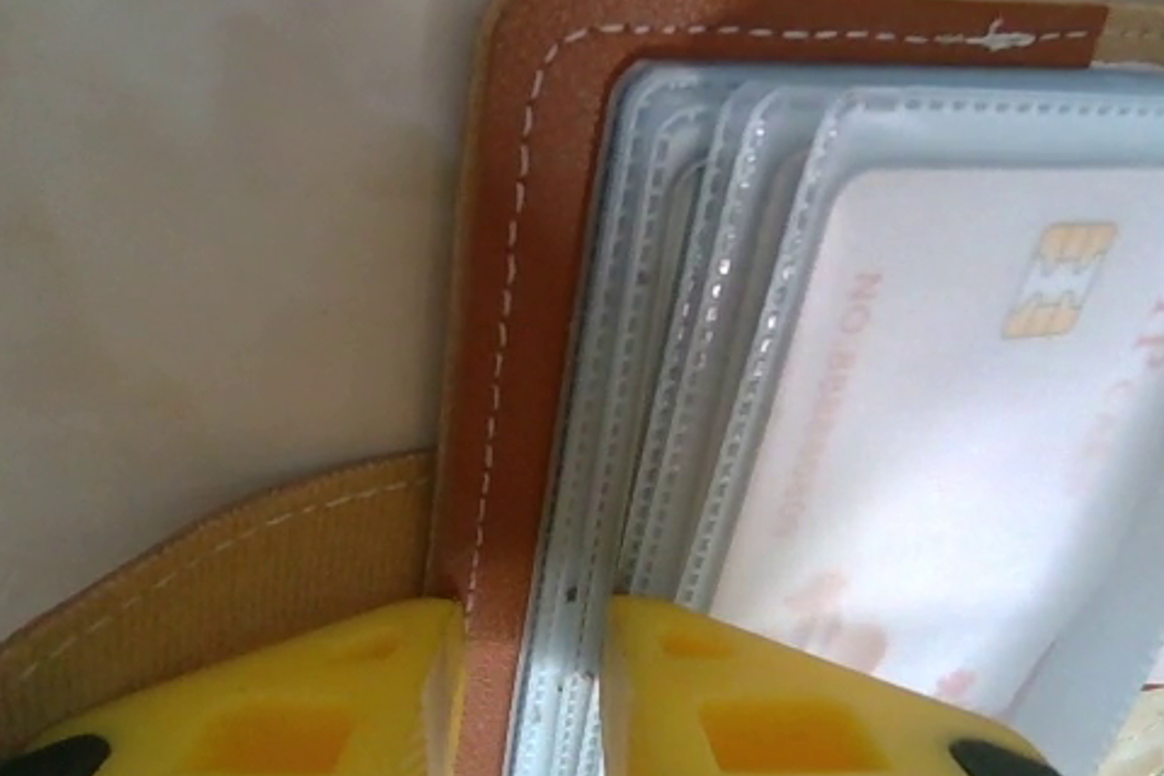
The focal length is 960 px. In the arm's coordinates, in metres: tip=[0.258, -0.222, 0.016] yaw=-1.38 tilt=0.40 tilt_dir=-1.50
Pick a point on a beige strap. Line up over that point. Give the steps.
Beige strap: pixel (318, 551)
Going straight down, the gripper lands at: (528, 640)
Error right in the picture ≈ -0.018 m
Error up in the picture ≈ 0.015 m
Picture right, in the arm's axes = (cos(yaw), sin(yaw)) = (cos(-1.38), sin(-1.38)) = (0.190, -0.982)
Picture up, in the arm's axes = (-sin(yaw), cos(yaw)) = (0.982, 0.190)
Move = error right × picture right + error up × picture up = -0.018 × (0.190, -0.982) + 0.015 × (0.982, 0.190) = (0.011, 0.021) m
New position = tip + move = (0.258, -0.222) + (0.011, 0.021) = (0.269, -0.201) m
Length of the move = √(0.011² + 0.021²) = 0.024 m
Already lined up (within 0.02 m)? 0.024 ≥ 0.02, so no
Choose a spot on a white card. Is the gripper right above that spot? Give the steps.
White card: pixel (1007, 333)
Going straight down, the gripper lands at: (528, 640)
Error right in the picture ≈ 0.045 m
Error up in the picture ≈ 0.030 m
Picture right, in the arm's axes = (cos(yaw), sin(yaw)) = (cos(-1.38), sin(-1.38)) = (0.190, -0.982)
Picture up, in the arm's axes = (-sin(yaw), cos(yaw)) = (0.982, 0.190)
Move = error right × picture right + error up × picture up = 0.045 × (0.190, -0.982) + 0.030 × (0.982, 0.190) = (0.038, -0.038) m
New position = tip + move = (0.258, -0.222) + (0.038, -0.038) = (0.296, -0.260) m
Length of the move = √(0.038² + (-0.038)²) = 0.054 m
Lined up (within 0.02 m)? 0.054 ≥ 0.02, so no
